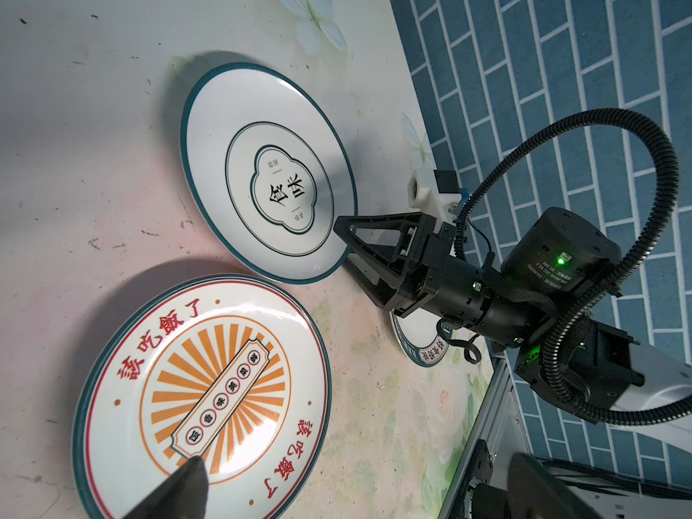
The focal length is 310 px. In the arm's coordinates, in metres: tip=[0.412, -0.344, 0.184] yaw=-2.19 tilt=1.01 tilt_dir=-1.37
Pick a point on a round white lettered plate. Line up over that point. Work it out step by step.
Round white lettered plate: at (211, 377)
Where the gripper would land: (163, 410)
Offset right in the picture ~ 0.029 m
Offset up in the picture ~ 0.019 m
Picture right, in the arm's axes = (cos(yaw), sin(yaw)) = (cos(-2.19), sin(-2.19)) = (-0.580, -0.814)
Picture up, in the arm's axes = (-sin(yaw), cos(yaw)) = (0.814, -0.580)
Move = offset right * picture right + offset up * picture up = 0.029 * (-0.580, -0.814) + 0.019 * (0.814, -0.580) = (-0.001, -0.035) m
New position = tip + move = (0.412, -0.344) + (-0.001, -0.035) = (0.411, -0.379) m
Length of the move = sqrt((-0.001)**2 + (-0.035)**2) = 0.035 m
Lined up before the move (within 0.02 m)? 0.035 >= 0.02, so no
